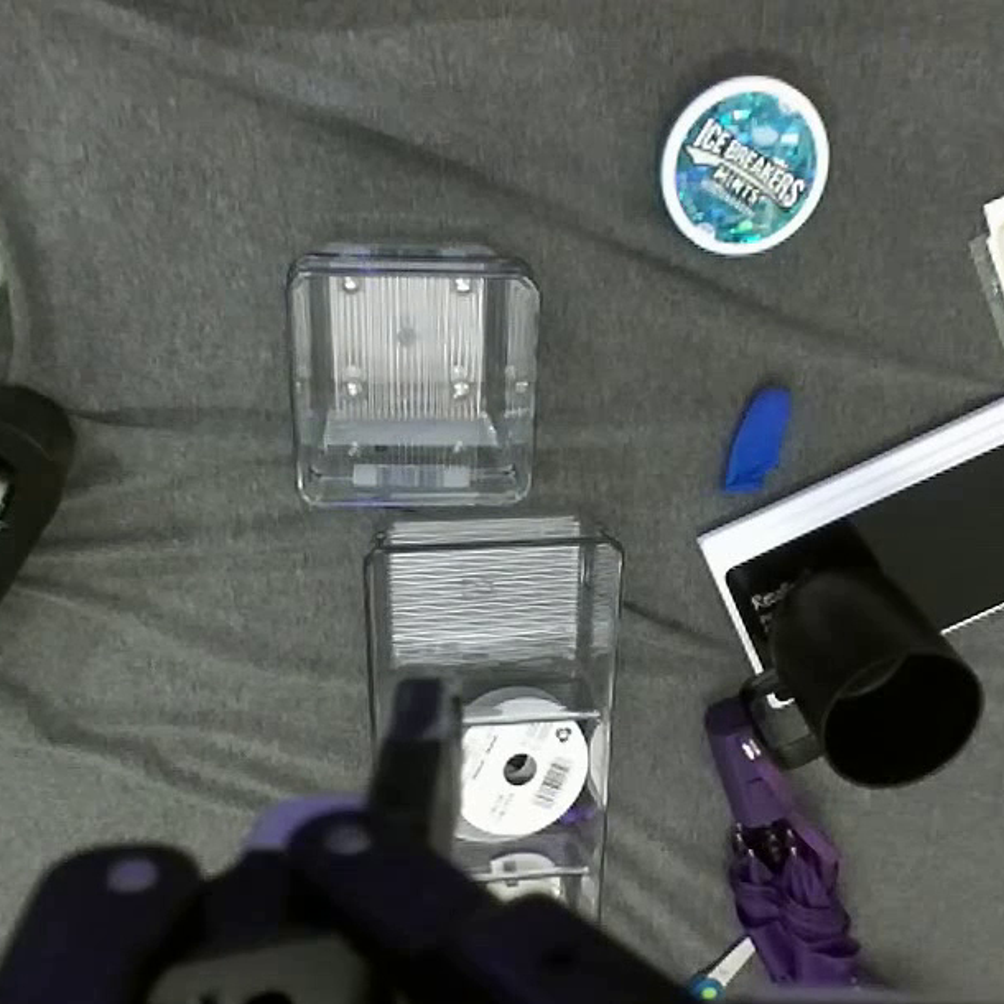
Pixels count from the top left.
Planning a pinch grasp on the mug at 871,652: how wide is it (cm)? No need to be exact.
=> 8cm
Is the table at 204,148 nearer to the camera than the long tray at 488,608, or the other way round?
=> the table
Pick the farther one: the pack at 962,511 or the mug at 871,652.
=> the pack
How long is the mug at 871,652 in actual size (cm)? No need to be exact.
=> 12cm
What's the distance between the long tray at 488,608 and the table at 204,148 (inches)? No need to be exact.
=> 11in
